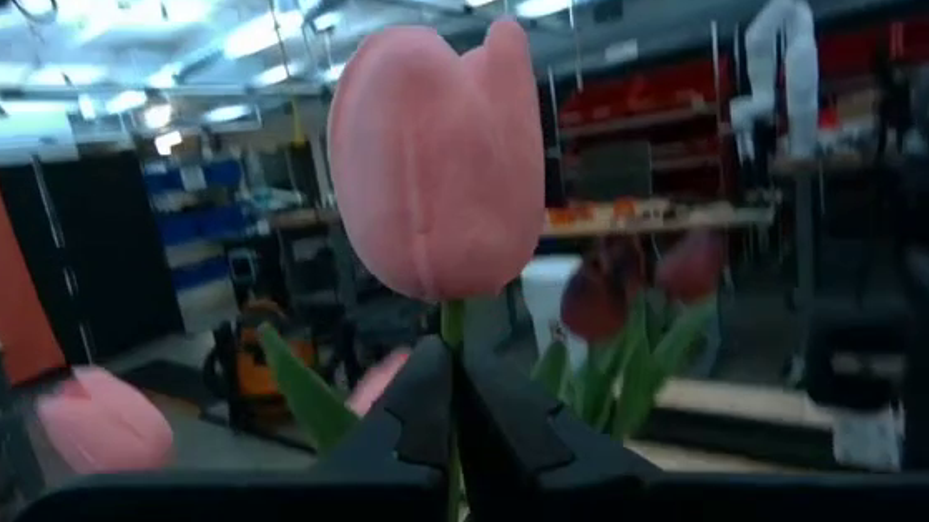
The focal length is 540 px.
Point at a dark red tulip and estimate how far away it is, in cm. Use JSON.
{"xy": [693, 260], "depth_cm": 31.1}
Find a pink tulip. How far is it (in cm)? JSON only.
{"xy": [434, 115], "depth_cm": 8.9}
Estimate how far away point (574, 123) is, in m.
3.889
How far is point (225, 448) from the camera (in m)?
2.658
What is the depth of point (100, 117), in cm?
506.2
